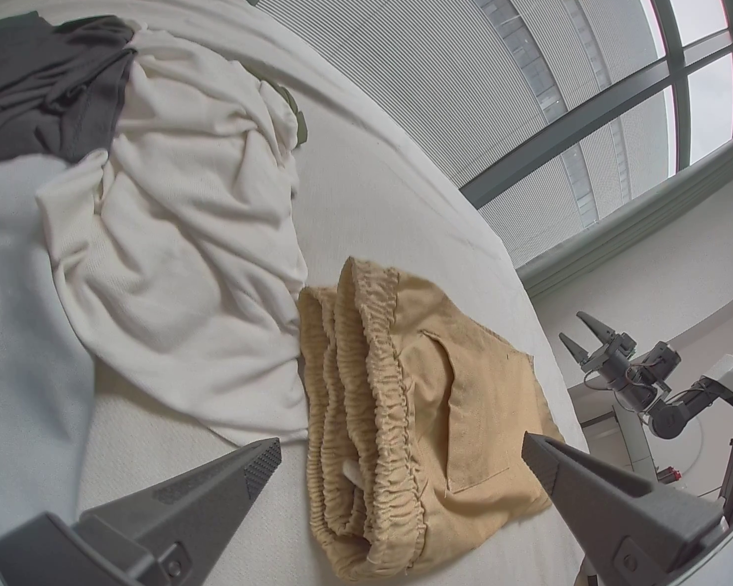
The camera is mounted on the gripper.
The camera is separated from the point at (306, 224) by 8.2 inches.
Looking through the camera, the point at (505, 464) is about 6.7 inches away.
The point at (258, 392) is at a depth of 4.4 inches.
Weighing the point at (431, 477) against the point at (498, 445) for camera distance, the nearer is the point at (431, 477).
